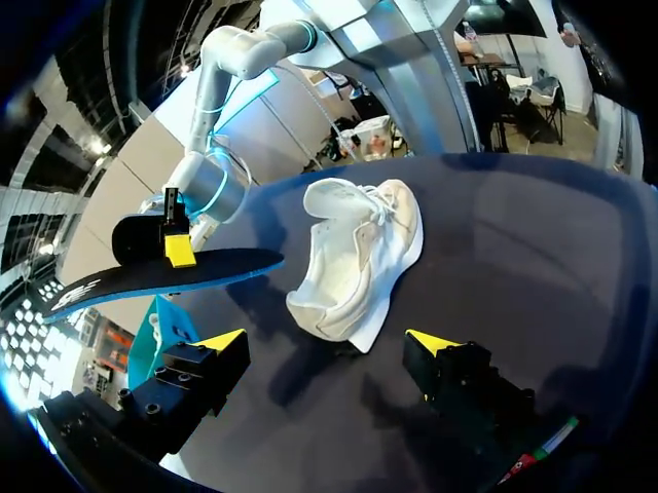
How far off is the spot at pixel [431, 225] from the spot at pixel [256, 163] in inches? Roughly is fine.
It's about 88 inches.
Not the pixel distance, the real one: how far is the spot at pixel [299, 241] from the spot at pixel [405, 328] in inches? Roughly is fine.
Around 13 inches, point to point.
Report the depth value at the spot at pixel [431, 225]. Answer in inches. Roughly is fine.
Somewhere near 13 inches.
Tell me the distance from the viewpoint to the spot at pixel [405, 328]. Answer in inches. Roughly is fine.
Close to 10 inches.
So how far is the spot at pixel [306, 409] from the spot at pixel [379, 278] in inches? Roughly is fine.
About 8 inches, straight-line.
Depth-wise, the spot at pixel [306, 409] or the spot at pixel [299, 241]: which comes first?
It's the spot at pixel [306, 409].
